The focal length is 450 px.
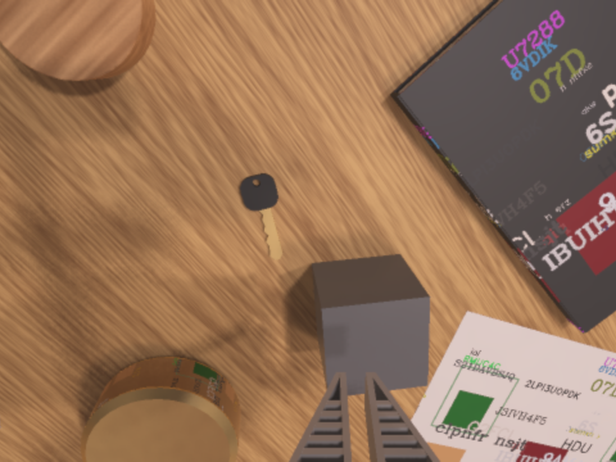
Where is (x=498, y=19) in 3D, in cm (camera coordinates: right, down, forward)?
(8.8, -9.7, 20.4)

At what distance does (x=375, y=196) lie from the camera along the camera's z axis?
0.806 ft

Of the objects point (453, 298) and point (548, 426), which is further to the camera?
point (548, 426)

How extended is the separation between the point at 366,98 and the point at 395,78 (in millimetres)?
17

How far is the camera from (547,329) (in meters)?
0.286

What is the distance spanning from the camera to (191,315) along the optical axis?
0.858ft

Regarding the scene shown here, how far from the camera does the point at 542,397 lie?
305mm

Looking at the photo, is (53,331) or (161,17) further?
(53,331)

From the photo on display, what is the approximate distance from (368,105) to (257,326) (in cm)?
14.1

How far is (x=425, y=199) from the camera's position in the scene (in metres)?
0.249

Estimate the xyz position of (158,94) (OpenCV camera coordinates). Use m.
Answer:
(-0.072, -0.066, 0.219)

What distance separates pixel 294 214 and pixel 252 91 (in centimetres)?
6.7

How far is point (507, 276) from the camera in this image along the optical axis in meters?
0.270

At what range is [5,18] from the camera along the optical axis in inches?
7.15

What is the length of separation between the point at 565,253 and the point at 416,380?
0.112 meters

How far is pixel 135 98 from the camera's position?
0.718ft

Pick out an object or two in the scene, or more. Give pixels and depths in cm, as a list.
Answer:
- key (263, 203): 23.8 cm
- cube (372, 321): 21.3 cm
- book (583, 140): 22.7 cm
- cylinder (73, 35): 18.6 cm
- can (164, 415): 24.1 cm

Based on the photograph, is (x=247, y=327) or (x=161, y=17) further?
(x=247, y=327)
